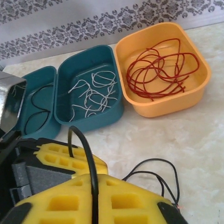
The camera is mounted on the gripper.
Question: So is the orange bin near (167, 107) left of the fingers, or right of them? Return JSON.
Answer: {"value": "right"}

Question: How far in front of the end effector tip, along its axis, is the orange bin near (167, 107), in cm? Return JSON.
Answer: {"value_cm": 25.4}

